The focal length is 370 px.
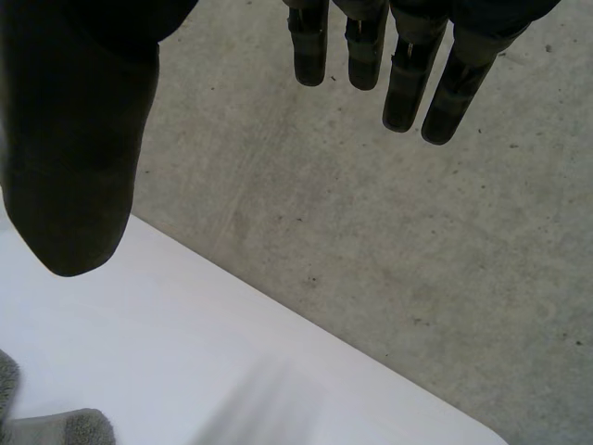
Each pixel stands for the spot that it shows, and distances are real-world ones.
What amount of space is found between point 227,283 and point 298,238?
16.2 cm

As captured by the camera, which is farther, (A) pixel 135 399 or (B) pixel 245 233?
(B) pixel 245 233

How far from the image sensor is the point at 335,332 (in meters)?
0.70

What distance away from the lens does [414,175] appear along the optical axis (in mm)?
635

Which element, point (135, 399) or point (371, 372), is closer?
point (135, 399)

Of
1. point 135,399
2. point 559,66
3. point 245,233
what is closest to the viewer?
point 135,399

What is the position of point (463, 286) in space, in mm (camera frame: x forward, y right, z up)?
(632, 297, -116)

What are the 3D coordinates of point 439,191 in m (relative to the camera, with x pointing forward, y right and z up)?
(0.626, 0.252, 0.048)

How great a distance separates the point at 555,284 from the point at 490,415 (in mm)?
261

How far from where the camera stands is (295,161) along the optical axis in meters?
0.69

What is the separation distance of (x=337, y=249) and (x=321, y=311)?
5.02 inches

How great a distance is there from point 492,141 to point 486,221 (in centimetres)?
13.2

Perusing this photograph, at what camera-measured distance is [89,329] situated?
1.466ft

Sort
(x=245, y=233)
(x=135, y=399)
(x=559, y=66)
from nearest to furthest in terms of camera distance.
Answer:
(x=135, y=399) < (x=559, y=66) < (x=245, y=233)

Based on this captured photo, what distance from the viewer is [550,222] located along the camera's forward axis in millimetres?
585

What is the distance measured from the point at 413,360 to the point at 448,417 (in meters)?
0.10

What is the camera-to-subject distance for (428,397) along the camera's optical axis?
65.2 centimetres

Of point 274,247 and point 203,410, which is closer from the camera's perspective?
point 203,410

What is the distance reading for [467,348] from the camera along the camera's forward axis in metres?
0.64

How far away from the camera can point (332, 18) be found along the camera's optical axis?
2.109 feet

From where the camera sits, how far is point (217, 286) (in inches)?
26.72

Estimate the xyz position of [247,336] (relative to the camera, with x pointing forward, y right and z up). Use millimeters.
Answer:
(585, -73, -187)

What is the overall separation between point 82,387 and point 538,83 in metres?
0.75
